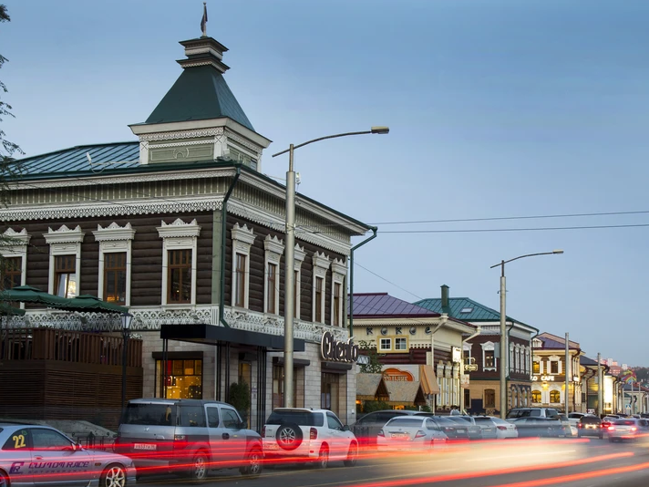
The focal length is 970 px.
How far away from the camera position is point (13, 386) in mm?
29949

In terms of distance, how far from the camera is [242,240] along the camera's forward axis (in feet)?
122

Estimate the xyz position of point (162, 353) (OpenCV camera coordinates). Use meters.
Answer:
(-5.95, 4.04, 35.57)

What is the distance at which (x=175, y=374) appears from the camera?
3608cm

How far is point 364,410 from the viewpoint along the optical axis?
170 feet

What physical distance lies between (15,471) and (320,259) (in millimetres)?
28914

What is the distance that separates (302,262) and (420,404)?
65.9 feet

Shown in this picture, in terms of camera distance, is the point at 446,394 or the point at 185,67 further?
the point at 446,394

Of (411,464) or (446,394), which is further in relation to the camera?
(446,394)

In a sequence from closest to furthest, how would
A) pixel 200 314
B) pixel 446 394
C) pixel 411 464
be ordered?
pixel 411 464 < pixel 200 314 < pixel 446 394

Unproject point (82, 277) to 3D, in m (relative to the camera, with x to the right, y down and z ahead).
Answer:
(-9.51, 1.35, 38.09)

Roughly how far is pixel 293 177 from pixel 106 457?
41.9 ft

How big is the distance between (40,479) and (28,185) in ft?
78.9

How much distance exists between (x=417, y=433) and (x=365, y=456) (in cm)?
197

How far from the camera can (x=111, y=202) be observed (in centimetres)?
3766

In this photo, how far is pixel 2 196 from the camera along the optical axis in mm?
26706

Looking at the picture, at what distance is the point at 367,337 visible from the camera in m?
67.5

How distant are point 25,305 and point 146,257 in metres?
5.18

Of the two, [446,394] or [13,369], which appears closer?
[13,369]

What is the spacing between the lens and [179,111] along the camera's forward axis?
3909cm

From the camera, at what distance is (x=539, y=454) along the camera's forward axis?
3369cm

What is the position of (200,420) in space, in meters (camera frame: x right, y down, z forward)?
(-2.75, 3.95, 21.51)

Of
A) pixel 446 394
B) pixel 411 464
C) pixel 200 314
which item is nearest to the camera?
pixel 411 464
